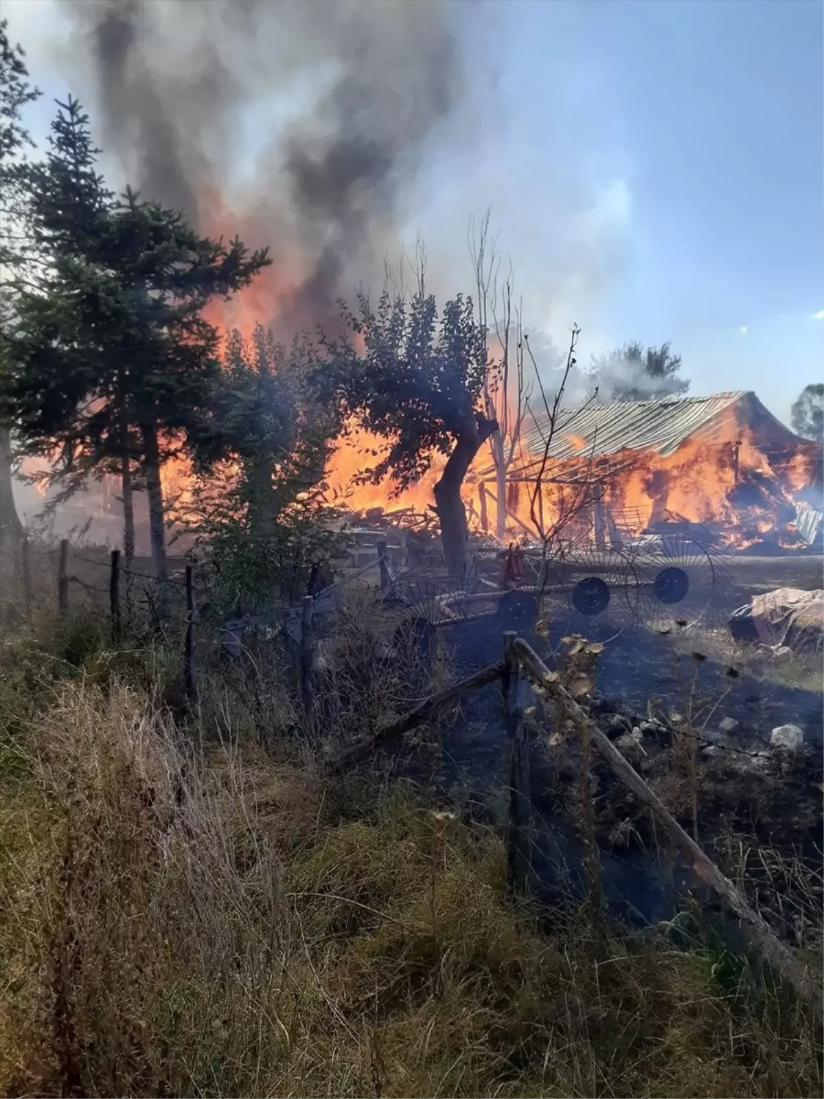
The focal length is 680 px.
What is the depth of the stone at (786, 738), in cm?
595.7
